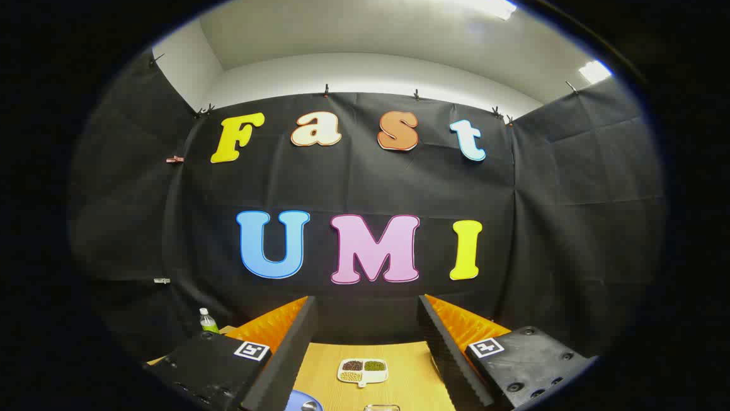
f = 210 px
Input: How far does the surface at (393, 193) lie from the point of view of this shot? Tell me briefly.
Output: Roughly 31.5 inches from the viewpoint.
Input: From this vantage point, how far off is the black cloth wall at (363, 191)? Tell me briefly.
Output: Close to 31.1 inches.
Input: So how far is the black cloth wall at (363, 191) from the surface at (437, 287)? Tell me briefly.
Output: About 21.2 inches.
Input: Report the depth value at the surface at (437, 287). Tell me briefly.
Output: 29.5 inches from the camera.
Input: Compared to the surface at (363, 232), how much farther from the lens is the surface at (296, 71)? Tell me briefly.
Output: Roughly 8.2 inches farther from the camera.
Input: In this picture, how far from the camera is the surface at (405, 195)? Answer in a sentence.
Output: Its depth is about 31.6 inches.
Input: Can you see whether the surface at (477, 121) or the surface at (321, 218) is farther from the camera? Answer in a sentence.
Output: That's the surface at (477, 121).
